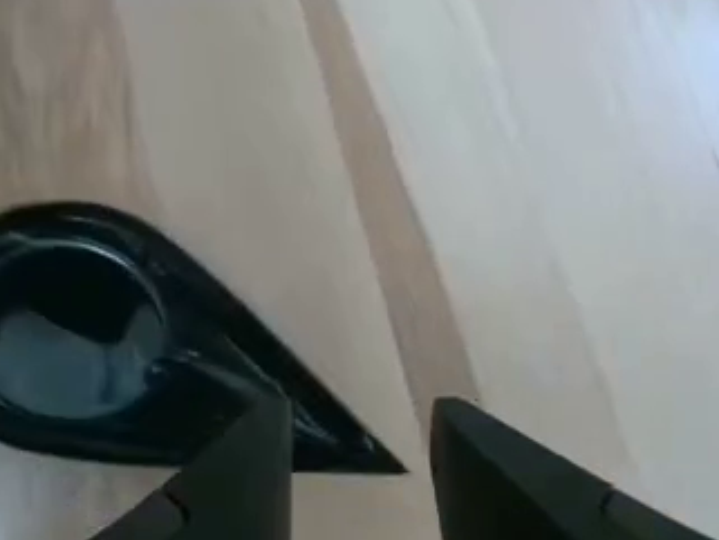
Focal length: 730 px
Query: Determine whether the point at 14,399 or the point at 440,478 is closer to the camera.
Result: The point at 440,478
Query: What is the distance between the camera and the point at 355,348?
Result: 15.6 cm
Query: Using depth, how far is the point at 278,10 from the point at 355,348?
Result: 8.6 cm
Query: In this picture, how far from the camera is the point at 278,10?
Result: 18.0 cm
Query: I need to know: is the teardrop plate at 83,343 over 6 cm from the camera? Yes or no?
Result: Yes
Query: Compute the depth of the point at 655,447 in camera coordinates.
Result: 16.1 cm
